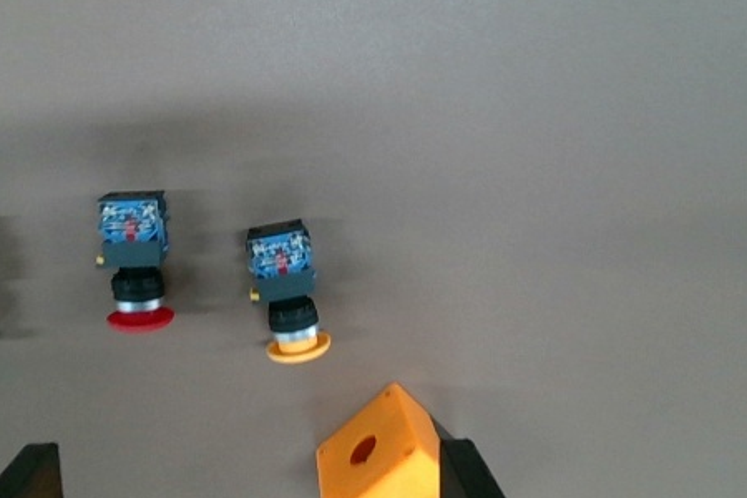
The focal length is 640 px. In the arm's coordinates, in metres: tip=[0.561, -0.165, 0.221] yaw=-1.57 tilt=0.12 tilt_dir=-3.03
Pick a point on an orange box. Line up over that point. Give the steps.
Orange box: pixel (379, 463)
Going straight down, the gripper lands at: (265, 240)
Error right in the picture: about 0.062 m
Error up in the picture: about -0.122 m
Picture right, in the arm's axes = (cos(yaw), sin(yaw)) = (cos(-1.57), sin(-1.57)) = (0.001, -1.000)
Picture up, in the arm's axes = (-sin(yaw), cos(yaw)) = (1.000, 0.001)
Move = error right * picture right + error up * picture up = 0.062 * (0.001, -1.000) + (-0.122) * (1.000, 0.001) = (-0.122, -0.062) m
Goal = tip + move = (0.561, -0.165) + (-0.122, -0.062) = (0.439, -0.227) m
Distance to move = sqrt((-0.122)^2 + (-0.062)^2) = 0.137 m
Already lined up (within 0.02 m)? 0.137 >= 0.02, so no
